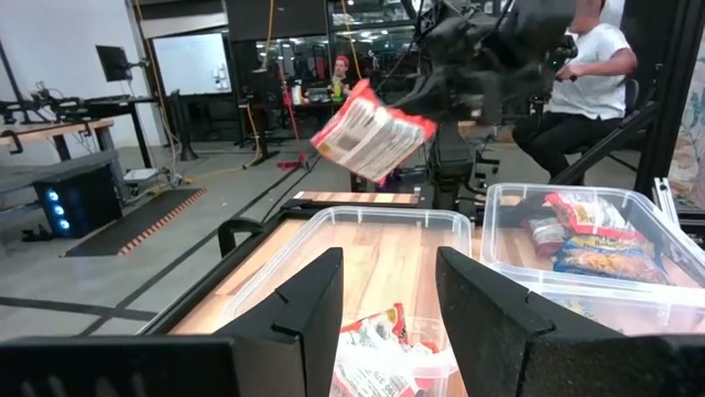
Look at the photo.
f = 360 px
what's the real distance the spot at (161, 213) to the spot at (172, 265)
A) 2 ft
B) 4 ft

B

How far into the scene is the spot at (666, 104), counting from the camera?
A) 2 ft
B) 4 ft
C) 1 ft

A

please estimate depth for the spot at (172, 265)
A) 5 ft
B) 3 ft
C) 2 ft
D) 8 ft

D

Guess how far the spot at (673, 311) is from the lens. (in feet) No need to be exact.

1 ft.

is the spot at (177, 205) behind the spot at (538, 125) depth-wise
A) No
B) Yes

B

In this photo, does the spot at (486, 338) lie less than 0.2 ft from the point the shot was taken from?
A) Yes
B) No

B

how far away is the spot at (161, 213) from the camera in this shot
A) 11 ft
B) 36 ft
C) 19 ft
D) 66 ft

A

